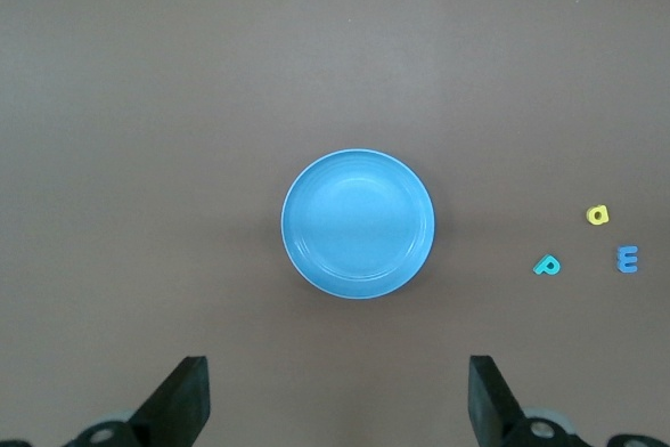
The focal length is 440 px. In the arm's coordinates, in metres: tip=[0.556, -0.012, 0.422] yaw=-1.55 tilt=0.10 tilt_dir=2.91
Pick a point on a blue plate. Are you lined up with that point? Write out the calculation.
Blue plate: pixel (357, 224)
Where the gripper would land: (368, 187)
Offset right in the picture ≈ -0.016 m
Offset up in the picture ≈ -0.049 m
Picture right, in the arm's axes = (cos(yaw), sin(yaw)) = (cos(-1.55), sin(-1.55)) = (0.021, -1.000)
Picture up, in the arm's axes = (-sin(yaw), cos(yaw)) = (1.000, 0.021)
Move = offset right · picture right + offset up · picture up = -0.016 · (0.021, -1.000) + (-0.049) · (1.000, 0.021) = (-0.049, 0.015) m
New position = tip + move = (0.556, -0.012) + (-0.049, 0.015) = (0.507, 0.003) m
Length of the move = √((-0.049)² + 0.015²) = 0.051 m
Lined up (within 0.02 m)? 0.051 ≥ 0.02, so no
